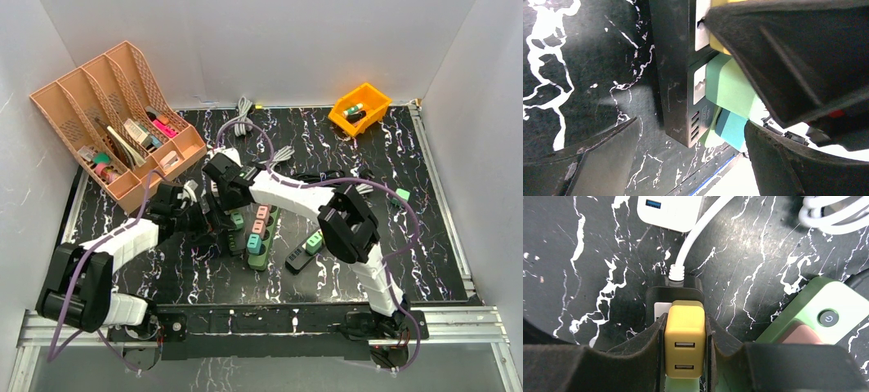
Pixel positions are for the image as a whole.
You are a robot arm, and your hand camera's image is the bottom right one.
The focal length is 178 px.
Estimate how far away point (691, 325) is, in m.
0.110
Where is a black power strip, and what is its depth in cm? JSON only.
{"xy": [675, 294], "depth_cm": 14.3}
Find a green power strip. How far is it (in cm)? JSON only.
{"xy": [825, 314], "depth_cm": 15.6}
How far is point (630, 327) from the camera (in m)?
0.211
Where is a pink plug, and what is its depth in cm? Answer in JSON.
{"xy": [800, 334], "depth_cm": 14.4}
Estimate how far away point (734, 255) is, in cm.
17.8
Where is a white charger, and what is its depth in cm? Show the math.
Pixel: (669, 210)
Edges: (638, 214), (698, 214)
Apparent size = 698 − 638 = 60 px
Actual size ≈ 5.8 cm
Distance from the camera = focal length × actual size / apparent size = 178 × 5.8 / 60 = 17.2 cm
